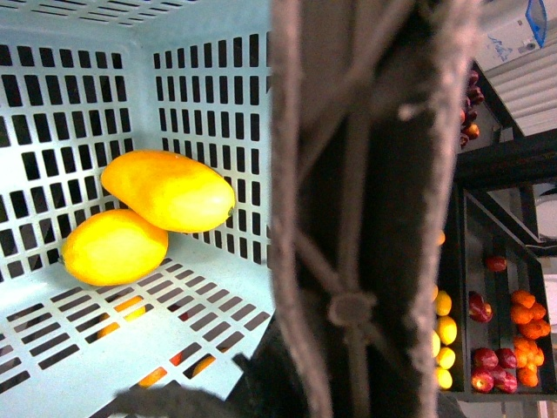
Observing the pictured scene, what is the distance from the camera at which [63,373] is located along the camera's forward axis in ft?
0.700

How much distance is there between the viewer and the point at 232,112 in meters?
0.263

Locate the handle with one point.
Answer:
[288,209]

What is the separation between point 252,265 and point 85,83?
0.199 meters

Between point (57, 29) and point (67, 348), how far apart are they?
222mm

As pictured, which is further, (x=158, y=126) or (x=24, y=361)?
(x=158, y=126)

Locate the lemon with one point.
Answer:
(446, 330)

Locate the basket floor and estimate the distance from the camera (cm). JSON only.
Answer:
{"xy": [200, 286], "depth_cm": 28.5}

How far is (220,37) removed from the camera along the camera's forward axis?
9.65 inches

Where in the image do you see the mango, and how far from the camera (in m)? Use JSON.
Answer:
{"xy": [169, 189], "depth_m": 0.263}

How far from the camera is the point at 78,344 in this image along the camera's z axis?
234mm

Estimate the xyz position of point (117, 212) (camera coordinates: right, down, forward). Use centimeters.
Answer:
(-13.2, -0.1, 28.5)

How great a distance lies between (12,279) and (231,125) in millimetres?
207

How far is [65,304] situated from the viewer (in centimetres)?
26.8

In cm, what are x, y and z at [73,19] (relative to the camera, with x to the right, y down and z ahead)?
(-14.3, -13.5, 24.0)

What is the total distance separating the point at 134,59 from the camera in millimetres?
290

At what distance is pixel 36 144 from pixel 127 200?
75 mm

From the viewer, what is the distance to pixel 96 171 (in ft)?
0.953

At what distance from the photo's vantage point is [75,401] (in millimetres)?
197
